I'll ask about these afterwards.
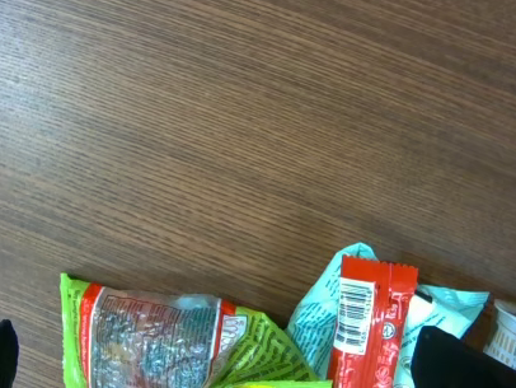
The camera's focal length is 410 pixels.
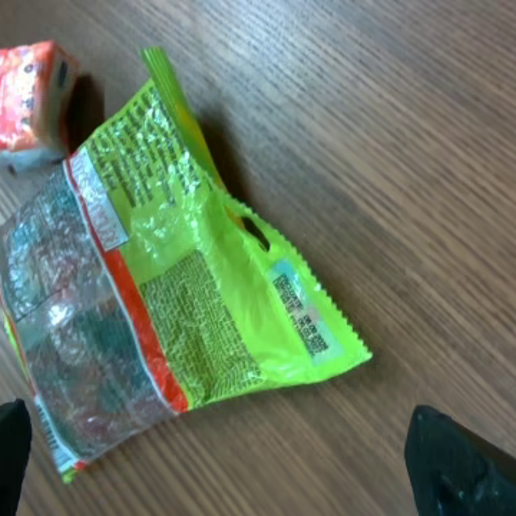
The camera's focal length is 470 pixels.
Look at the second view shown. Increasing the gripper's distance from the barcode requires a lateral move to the right.
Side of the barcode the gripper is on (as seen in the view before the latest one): left
